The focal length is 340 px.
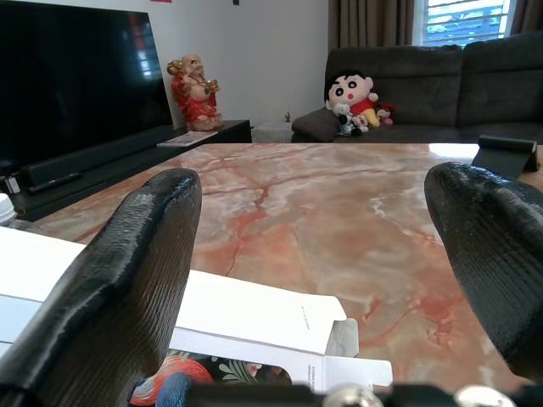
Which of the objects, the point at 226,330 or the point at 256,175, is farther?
the point at 256,175

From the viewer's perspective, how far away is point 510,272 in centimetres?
6.8

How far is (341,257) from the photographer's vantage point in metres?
0.36

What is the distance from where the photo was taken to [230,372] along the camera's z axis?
18.4 cm

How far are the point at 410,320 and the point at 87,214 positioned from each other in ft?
1.65

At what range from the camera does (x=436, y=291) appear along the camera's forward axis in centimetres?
29.1

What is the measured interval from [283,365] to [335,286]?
13.7 centimetres

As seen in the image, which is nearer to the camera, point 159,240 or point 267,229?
point 159,240

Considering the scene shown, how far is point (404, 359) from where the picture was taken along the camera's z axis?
230mm

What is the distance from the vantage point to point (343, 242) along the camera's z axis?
38.7 cm

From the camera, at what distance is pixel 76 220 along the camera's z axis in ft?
1.77

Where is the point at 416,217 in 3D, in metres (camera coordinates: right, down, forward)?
(0.181, 0.019, 0.424)

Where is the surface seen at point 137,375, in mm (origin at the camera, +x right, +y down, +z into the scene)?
(-26, 34, 67)

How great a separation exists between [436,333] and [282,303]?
119 mm

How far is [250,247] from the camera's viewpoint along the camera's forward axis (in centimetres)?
40.3

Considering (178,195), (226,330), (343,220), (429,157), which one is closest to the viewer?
(178,195)

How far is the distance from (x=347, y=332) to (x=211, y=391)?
173 millimetres
